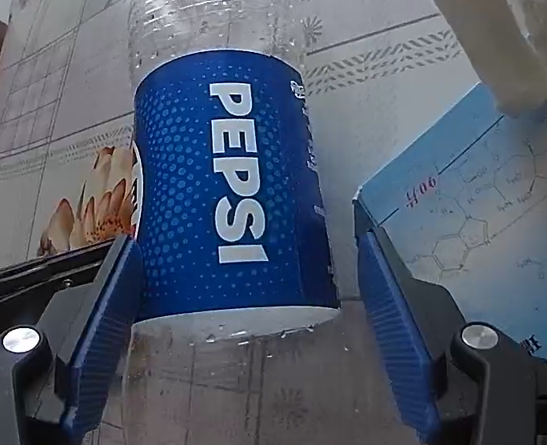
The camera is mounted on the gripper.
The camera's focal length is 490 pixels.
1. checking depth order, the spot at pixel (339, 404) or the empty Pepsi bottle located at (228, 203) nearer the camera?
Looking at the spot at pixel (339, 404) and the empty Pepsi bottle located at (228, 203), what sits nearer the lens is the empty Pepsi bottle located at (228, 203).
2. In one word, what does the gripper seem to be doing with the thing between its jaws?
Grasping
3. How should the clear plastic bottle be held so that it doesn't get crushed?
Grip it gently around the labelled middle, since thin plastic dents easily.
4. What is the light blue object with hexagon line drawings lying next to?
It is next to the right gripper finger, to the right of the Pepsi bottle.
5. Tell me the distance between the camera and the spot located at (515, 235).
The scene depth at the spot located at (515, 235) is 102 millimeters.
